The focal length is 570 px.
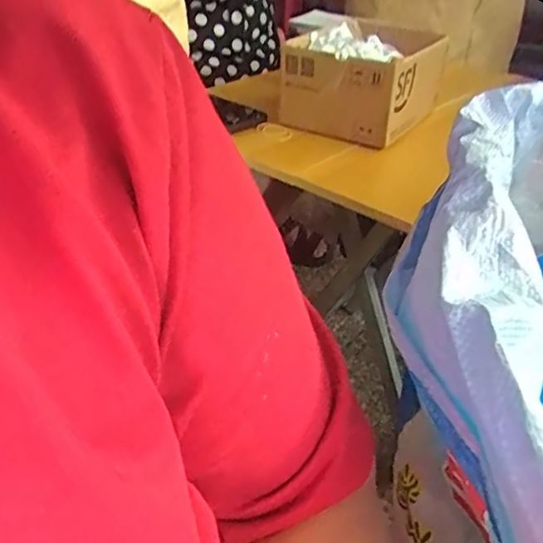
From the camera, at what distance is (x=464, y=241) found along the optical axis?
25.8 centimetres

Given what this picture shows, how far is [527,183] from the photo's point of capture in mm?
427

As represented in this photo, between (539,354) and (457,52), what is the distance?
38.31 inches

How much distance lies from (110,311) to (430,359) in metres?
0.168

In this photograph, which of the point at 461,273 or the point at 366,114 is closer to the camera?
the point at 461,273

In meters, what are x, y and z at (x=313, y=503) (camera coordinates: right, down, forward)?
(0.017, 0.093, 0.226)

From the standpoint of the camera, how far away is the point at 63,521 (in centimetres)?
12.0

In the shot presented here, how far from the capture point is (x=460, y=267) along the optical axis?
243 mm

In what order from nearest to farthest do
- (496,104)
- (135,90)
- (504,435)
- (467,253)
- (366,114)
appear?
(135,90), (504,435), (467,253), (496,104), (366,114)

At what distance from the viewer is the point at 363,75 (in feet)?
2.101

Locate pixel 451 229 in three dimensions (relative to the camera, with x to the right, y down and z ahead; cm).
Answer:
(8.3, -1.9, 26.0)

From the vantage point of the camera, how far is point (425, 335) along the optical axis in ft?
0.847

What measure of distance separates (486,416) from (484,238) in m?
0.098

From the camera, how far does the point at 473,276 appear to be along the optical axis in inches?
9.73

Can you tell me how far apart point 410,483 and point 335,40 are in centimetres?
53.3

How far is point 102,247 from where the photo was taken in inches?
5.23

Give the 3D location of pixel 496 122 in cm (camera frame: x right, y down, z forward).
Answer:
(14.1, -9.3, 35.4)

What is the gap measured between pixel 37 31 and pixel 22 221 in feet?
0.157

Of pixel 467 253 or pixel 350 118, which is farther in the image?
pixel 350 118

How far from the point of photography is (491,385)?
191 millimetres

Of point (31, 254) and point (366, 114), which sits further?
point (366, 114)

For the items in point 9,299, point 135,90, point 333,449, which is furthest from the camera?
point 333,449

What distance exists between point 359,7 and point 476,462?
1018 mm
